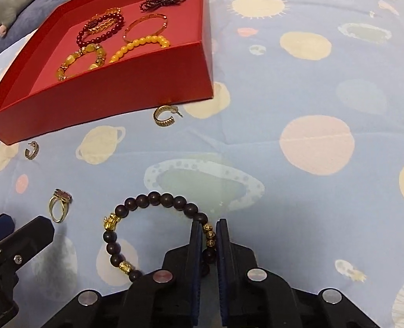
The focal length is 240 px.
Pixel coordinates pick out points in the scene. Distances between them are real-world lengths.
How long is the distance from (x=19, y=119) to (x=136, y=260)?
16.8cm

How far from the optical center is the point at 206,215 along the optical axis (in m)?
0.133

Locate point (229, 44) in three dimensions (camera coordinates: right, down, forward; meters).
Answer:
(0.024, -0.109, 0.200)

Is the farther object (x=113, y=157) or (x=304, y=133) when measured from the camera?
(x=113, y=157)

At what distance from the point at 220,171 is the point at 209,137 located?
2.6 cm

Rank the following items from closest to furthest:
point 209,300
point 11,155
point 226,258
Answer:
point 226,258 < point 209,300 < point 11,155

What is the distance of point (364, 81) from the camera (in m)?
0.154

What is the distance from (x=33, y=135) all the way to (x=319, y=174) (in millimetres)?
248

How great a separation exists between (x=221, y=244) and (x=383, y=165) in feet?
0.376

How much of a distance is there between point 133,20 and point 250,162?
0.833 ft

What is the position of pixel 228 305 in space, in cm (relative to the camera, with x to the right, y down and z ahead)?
(0.8, 4.3, 6.5)

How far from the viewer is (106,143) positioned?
0.568 ft

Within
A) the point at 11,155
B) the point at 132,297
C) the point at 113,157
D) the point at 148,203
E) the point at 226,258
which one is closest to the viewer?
the point at 132,297

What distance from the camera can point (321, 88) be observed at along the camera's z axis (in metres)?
0.158

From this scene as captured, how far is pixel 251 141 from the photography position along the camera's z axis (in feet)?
0.489

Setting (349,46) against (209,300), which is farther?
(349,46)

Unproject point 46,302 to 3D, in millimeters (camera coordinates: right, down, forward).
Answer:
(-111, 97, 124)

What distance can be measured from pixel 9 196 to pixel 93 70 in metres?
0.150

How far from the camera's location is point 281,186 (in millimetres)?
131

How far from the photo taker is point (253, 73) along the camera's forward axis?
0.578 feet

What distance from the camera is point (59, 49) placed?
282 millimetres

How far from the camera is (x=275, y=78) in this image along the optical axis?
0.170 m

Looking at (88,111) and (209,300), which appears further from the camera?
(88,111)
